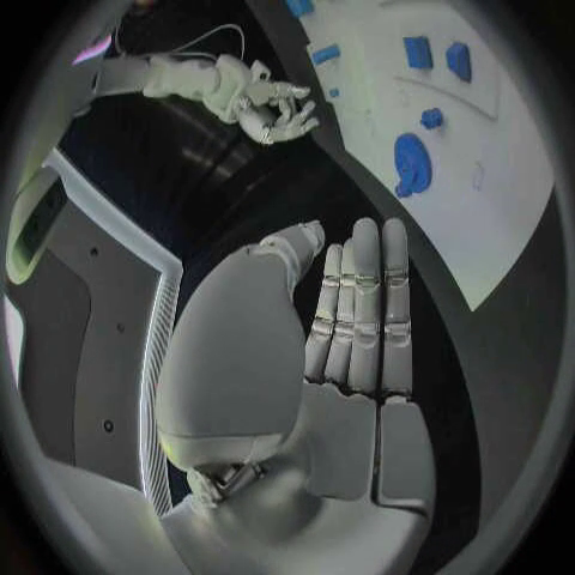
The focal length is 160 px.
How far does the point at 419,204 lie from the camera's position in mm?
176

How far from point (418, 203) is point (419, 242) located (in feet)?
0.274

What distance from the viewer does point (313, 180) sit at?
102.6 cm

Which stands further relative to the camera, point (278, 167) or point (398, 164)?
point (278, 167)

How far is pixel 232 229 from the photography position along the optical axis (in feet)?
4.438

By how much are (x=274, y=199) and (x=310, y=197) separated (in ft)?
1.103

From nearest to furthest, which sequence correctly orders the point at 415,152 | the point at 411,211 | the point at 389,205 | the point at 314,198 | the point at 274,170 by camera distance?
the point at 415,152
the point at 411,211
the point at 389,205
the point at 314,198
the point at 274,170

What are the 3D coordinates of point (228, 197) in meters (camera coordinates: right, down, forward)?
(-0.578, -0.683, 1.378)

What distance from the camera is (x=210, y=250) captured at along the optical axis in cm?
145.1

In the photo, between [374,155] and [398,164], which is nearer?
[398,164]

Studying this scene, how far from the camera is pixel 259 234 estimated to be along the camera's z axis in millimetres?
1122

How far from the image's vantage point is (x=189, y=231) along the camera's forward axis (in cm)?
152.5

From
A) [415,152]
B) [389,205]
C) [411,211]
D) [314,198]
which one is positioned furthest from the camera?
[314,198]

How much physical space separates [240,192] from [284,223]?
66.4cm

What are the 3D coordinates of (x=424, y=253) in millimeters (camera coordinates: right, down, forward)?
(239, -50, 232)

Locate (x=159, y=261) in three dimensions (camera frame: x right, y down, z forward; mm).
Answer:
(-1438, -238, 1468)

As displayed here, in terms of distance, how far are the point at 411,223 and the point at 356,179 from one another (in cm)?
19.1

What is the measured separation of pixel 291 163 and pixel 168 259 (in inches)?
61.35

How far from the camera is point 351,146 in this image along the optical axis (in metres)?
0.284

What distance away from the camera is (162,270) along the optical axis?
1.466 meters

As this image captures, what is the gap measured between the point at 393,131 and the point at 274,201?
1.122m

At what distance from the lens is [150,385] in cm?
90.3

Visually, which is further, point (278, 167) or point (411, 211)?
point (278, 167)
